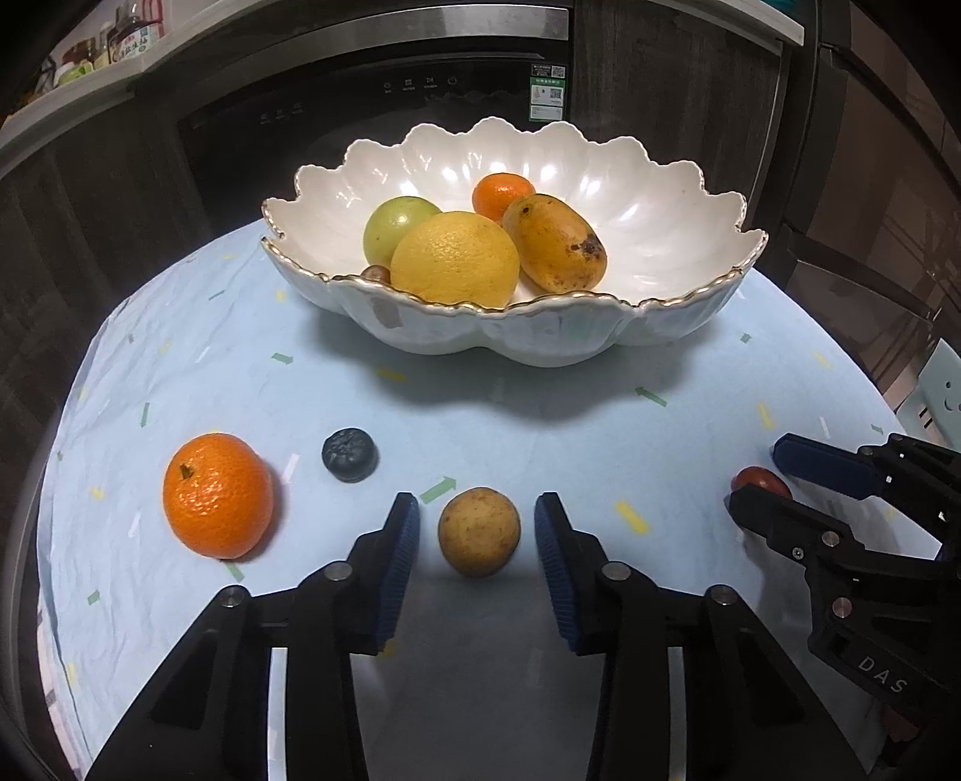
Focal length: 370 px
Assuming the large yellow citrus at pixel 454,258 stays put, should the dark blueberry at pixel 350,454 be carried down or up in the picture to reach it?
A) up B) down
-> A) up
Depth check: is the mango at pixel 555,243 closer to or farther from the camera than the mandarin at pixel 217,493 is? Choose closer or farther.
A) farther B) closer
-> A) farther
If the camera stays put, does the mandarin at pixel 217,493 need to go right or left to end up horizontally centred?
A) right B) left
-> A) right
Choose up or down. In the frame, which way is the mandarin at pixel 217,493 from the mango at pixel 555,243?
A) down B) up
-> A) down
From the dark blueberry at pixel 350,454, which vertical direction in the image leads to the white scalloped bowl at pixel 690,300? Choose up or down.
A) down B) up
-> B) up
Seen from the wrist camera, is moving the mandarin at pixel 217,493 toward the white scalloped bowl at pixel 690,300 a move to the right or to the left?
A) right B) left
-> A) right
